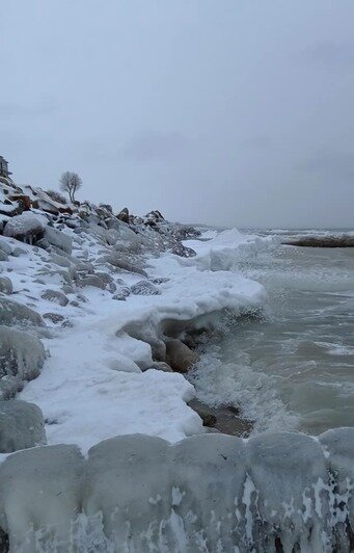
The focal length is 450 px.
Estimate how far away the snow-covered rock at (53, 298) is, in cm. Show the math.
Endpoints: (43, 292), (68, 301)
Real span ≈ 37.0 cm
Span in pixels = sqrt((68 - 43)^2 + (301 - 292)^2) = 27 px
Depth = focal length * real span / span in pixels = 450 * 37.0 / 27 = 616.7 cm
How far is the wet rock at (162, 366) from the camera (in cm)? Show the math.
Endpoints: (151, 365), (173, 371)
Real span ≈ 26.5 cm
Span in pixels = sqrt((173 - 151)^2 + (371 - 365)^2) = 23 px
Depth = focal length * real span / span in pixels = 450 * 26.5 / 23 = 518.5 cm
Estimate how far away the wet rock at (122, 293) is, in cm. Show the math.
Endpoints: (112, 295), (129, 295)
Real span ≈ 30.0 cm
Span in pixels = 129 - 112 = 17 px
Depth = focal length * real span / span in pixels = 450 * 30.0 / 17 = 794.1 cm
